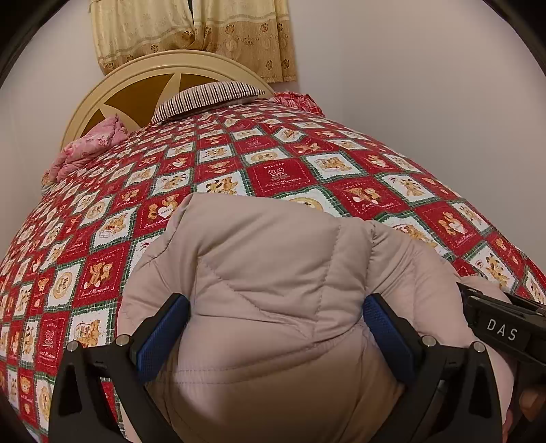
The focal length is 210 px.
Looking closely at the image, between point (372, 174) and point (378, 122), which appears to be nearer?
point (372, 174)

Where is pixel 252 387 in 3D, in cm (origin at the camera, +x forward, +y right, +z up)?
(8.3, -1.2, -7.5)

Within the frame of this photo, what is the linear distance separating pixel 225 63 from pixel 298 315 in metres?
1.584

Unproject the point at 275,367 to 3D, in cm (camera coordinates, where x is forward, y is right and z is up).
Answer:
(9.0, 0.0, -6.6)

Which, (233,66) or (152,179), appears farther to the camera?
(233,66)

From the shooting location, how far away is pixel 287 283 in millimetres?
116

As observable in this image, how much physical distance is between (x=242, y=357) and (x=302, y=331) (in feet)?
0.112

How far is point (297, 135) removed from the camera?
47.4cm

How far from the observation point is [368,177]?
304mm

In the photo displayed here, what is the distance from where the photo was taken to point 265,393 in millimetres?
82

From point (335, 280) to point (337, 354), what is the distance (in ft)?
0.141

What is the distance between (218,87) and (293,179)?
3.389 feet

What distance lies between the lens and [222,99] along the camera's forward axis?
37.14 inches

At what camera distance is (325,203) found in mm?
257

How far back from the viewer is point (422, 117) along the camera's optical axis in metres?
0.817

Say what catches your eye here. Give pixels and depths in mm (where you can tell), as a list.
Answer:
- striped pillow (205,97): 919 mm
- cream round headboard (137,78)

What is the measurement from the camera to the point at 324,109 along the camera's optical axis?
1.514 metres

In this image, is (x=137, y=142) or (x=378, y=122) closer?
(x=137, y=142)
